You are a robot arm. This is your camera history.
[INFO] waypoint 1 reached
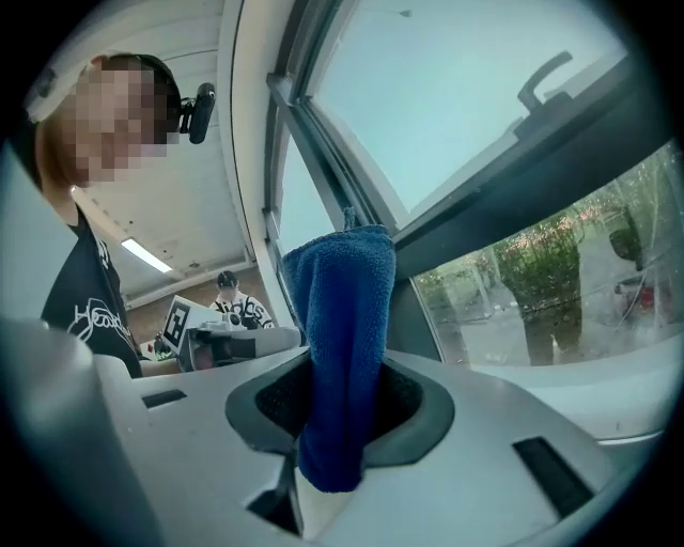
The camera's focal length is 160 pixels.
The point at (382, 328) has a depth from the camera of 7.2 centimeters.
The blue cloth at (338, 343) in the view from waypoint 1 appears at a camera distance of 7.4 centimeters.
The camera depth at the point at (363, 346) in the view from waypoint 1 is 7.1 centimeters.
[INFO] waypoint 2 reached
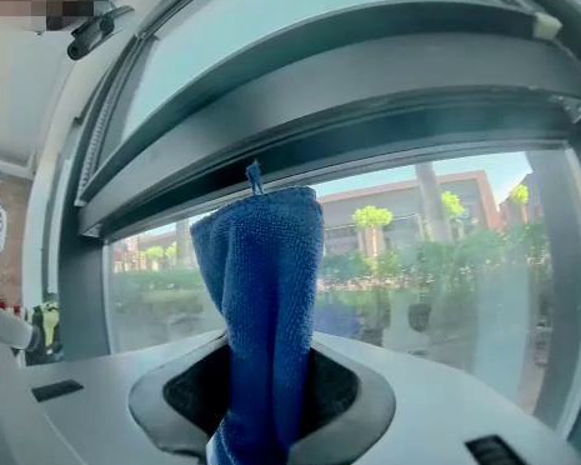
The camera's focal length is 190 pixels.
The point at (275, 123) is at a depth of 12.9 centimeters.
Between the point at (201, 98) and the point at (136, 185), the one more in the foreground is the point at (201, 98).
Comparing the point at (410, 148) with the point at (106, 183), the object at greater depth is the point at (106, 183).
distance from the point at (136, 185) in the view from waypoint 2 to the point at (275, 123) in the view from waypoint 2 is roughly 19.7 centimeters
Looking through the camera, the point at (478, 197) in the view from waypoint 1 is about 18.9 centimeters away.
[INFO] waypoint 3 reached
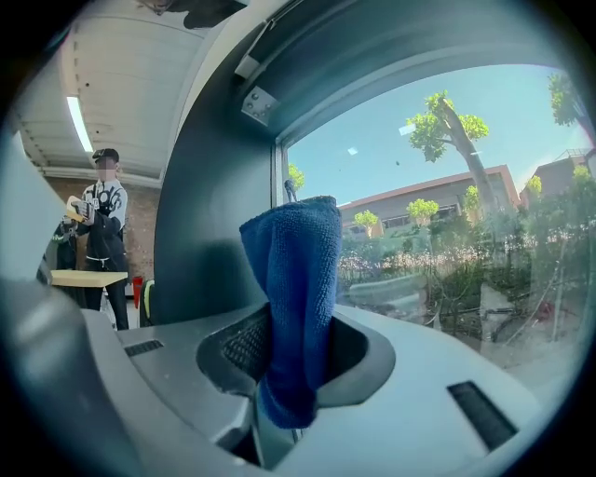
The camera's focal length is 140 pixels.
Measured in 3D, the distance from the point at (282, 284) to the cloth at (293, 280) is 0.7 centimeters.
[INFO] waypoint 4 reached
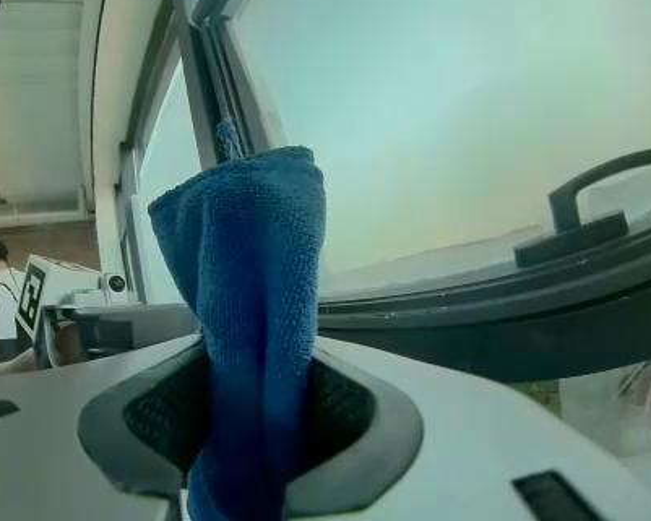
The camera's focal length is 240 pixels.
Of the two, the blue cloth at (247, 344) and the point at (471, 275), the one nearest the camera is the blue cloth at (247, 344).
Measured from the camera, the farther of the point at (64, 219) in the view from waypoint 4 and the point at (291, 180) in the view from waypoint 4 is the point at (64, 219) in the view from waypoint 4.
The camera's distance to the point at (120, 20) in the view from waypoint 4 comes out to 58.6 centimeters.
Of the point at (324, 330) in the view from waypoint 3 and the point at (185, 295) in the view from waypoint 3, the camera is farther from the point at (185, 295) in the view from waypoint 3.
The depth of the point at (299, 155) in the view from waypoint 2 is 17.0 centimeters.
